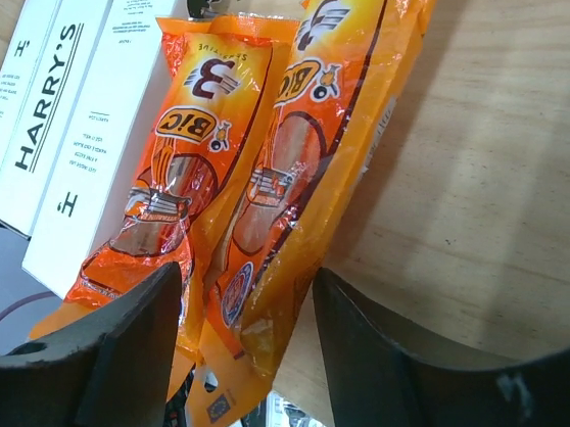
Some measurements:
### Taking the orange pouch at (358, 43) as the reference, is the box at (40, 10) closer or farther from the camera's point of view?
Farther

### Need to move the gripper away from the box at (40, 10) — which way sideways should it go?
Right

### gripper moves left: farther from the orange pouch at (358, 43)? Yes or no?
Yes

